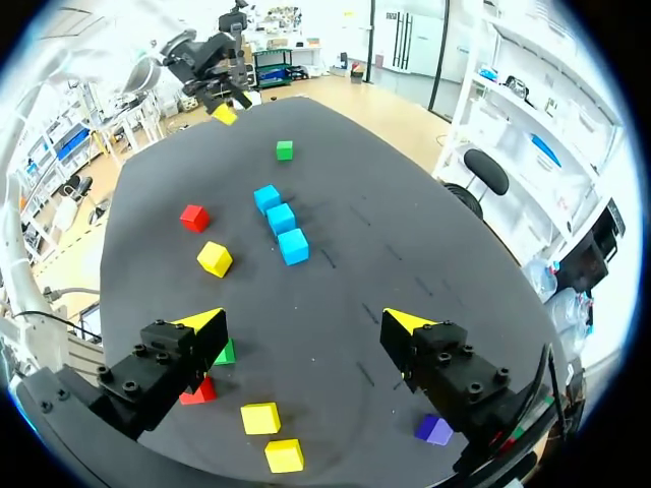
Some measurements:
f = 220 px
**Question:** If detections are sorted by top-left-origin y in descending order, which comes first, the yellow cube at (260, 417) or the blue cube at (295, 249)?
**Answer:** the yellow cube

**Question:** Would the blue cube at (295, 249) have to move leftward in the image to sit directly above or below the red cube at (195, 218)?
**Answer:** yes

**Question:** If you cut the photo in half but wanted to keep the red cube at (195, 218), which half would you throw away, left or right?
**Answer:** right

